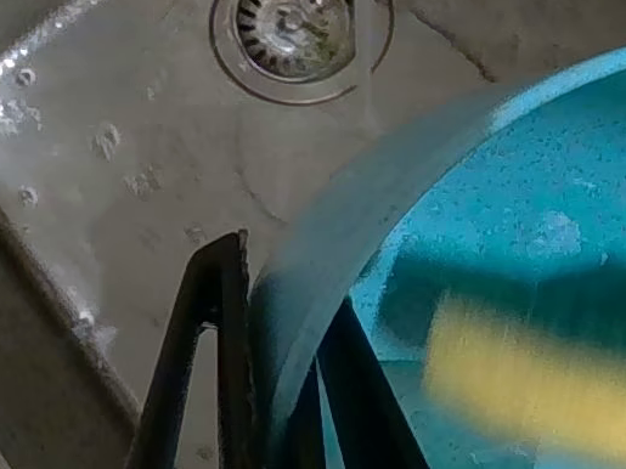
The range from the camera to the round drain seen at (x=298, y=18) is 49.5 centimeters.
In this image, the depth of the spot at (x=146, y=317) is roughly 43.9 centimeters.
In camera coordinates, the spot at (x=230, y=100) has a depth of 48.0 centimeters.
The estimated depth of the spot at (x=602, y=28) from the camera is 51.1 centimeters.
